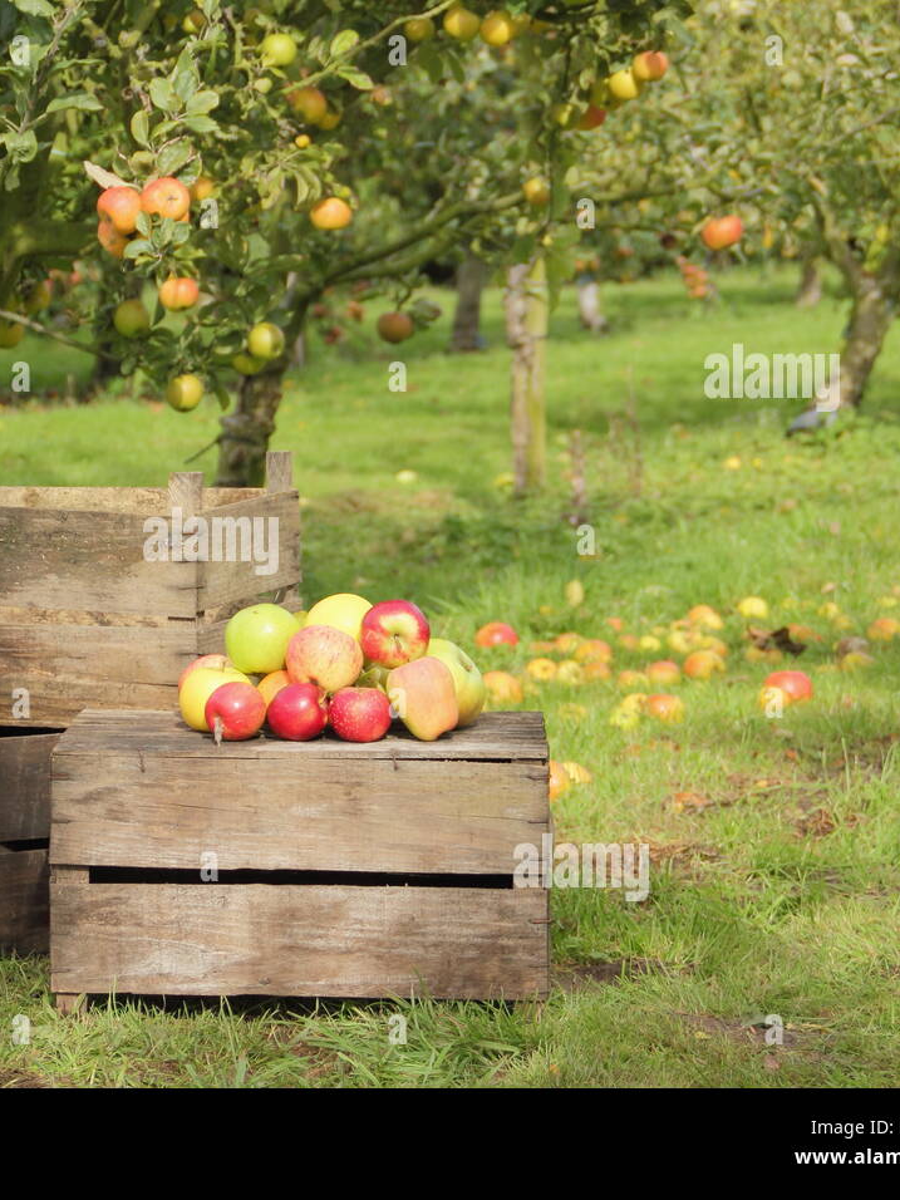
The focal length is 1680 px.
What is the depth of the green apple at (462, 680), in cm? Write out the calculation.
Edge pixels: (435, 638), (472, 723)
Physical span ≈ 21.3 cm
Span in pixels = sqrt((472 - 435)^2 + (723 - 638)^2) = 93 px
Depth = focal length * physical span / span in pixels = 1680 * 21.3 / 93 = 384.8 cm
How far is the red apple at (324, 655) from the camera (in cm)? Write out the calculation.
Edge pixels: (284, 659), (363, 659)
Physical span ≈ 17.8 cm
Span in pixels = 363 - 284 = 79 px
Depth = focal length * physical span / span in pixels = 1680 * 17.8 / 79 = 378.5 cm
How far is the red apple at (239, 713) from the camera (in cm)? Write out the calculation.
Edge pixels: (235, 681), (235, 741)
Physical span ≈ 13.1 cm
Span in pixels = 741 - 681 = 60 px
Depth = focal length * physical span / span in pixels = 1680 * 13.1 / 60 = 366.8 cm
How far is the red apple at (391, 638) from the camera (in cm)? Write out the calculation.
Edge pixels: (359, 634), (431, 634)
Physical span ≈ 16.5 cm
Span in pixels = 431 - 359 = 72 px
Depth = focal length * physical span / span in pixels = 1680 * 16.5 / 72 = 385.0 cm
